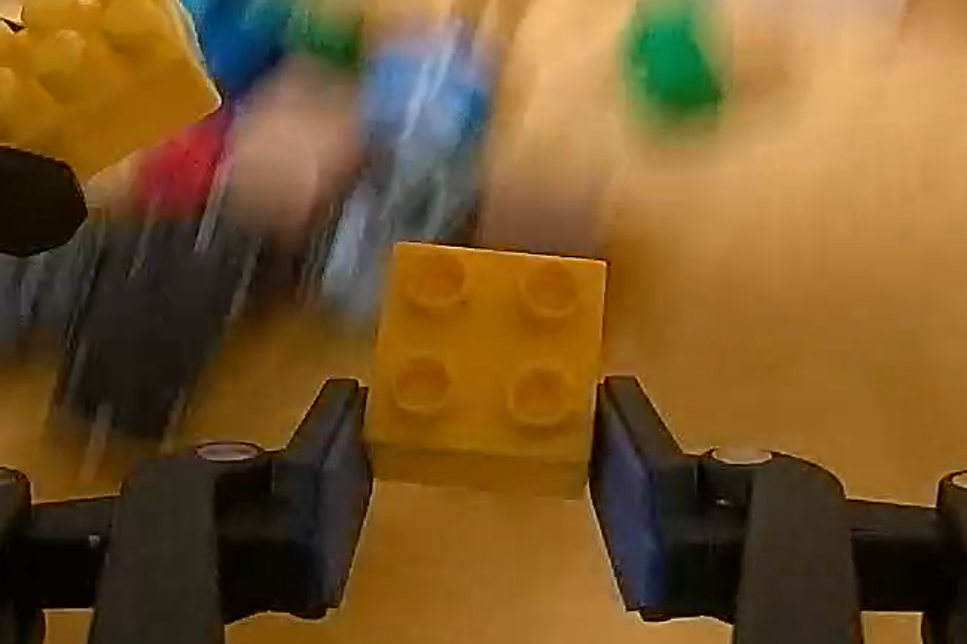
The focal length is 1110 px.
**Question:** Reading the picture like a line of English text, which of the single block @ column 676, row 58 or the square yellow brick @ column 490, row 363 would you reach last?
**Answer:** The single block

**Question:** Would the centre of the photo get closer to the single block @ column 676, row 58 if the single block @ column 676, row 58 were nudged slightly rightward?
**Answer:** No

